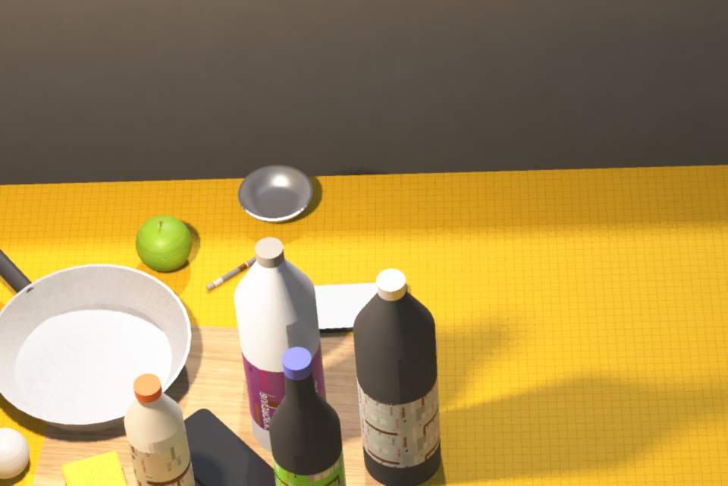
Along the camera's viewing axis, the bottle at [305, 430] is 256 cm out.
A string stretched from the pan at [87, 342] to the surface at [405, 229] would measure 41 cm.
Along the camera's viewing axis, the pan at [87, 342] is 293 cm out.
